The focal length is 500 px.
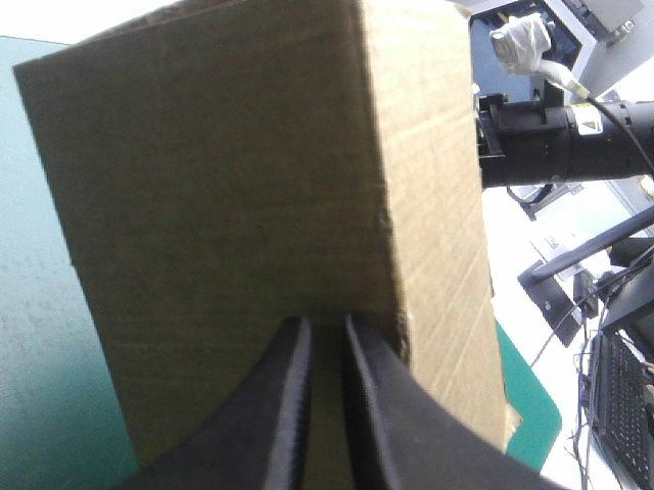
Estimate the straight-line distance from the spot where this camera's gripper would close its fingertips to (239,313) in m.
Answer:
0.026

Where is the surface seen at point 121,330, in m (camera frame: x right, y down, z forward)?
(-0.059, 0.033, 0.149)

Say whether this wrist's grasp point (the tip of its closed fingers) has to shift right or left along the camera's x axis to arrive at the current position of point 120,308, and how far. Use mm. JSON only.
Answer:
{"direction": "left", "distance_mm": 60}

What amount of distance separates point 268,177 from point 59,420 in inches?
13.50

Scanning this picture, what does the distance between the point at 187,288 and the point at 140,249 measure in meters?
0.017

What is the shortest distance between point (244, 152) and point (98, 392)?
13.79 inches

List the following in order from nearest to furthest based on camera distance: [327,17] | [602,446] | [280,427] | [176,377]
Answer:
[280,427] → [327,17] → [176,377] → [602,446]

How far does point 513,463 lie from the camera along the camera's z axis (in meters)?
0.063

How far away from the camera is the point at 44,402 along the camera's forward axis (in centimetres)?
36.7

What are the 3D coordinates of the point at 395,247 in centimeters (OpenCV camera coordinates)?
(1.6, 0.6, 11.2)

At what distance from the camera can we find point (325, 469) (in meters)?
0.132

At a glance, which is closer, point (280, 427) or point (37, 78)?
point (280, 427)

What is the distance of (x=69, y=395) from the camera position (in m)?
0.379

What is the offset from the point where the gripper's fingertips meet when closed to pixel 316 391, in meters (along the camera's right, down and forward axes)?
(-0.003, 0.011, 0.006)

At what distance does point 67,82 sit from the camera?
0.131 meters

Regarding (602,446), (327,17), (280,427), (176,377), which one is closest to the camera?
(280,427)

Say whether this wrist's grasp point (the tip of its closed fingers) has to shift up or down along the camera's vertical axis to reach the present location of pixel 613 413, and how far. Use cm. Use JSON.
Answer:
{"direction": "down", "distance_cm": 29.5}

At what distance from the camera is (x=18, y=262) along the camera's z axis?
40.9 cm

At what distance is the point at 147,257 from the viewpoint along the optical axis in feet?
0.450

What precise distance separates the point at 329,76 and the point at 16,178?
1.432 feet

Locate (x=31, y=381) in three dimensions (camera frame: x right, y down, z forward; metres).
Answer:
(-0.210, 0.117, 0.369)

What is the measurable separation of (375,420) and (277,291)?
2.12 inches

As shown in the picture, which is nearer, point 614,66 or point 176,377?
point 176,377

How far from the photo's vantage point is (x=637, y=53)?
2.772 meters

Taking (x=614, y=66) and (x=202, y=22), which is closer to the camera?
(x=202, y=22)

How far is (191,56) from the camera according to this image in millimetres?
115
